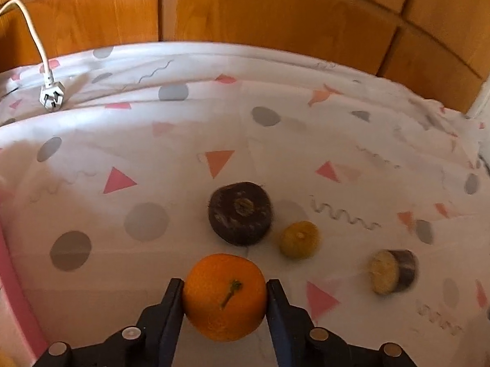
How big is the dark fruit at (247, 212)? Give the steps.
True span ≈ 4.0 cm
Edges: (210, 222), (271, 207)
Span in the image = √((271 − 210)² + (222 − 207)²) = 63 px
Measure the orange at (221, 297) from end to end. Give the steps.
True span ≈ 3.5 cm
Edges: (182, 297), (266, 297)
Span in the image = 266 − 182 = 84 px
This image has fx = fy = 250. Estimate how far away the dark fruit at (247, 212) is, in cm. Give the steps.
Depth = focal length × true span ÷ span in the image = 250 × 4.0 ÷ 63 = 15.9 cm
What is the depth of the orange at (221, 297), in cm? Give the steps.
Depth = focal length × true span ÷ span in the image = 250 × 3.5 ÷ 84 = 10.4 cm
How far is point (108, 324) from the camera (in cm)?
12.1
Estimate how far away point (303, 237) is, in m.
0.149
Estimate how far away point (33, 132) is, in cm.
18.9
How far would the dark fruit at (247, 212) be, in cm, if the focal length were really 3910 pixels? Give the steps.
Depth = focal length × true span ÷ span in the image = 3910 × 4.0 ÷ 63 = 248.3 cm
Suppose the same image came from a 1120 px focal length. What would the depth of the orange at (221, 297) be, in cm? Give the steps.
Depth = focal length × true span ÷ span in the image = 1120 × 3.5 ÷ 84 = 46.7 cm
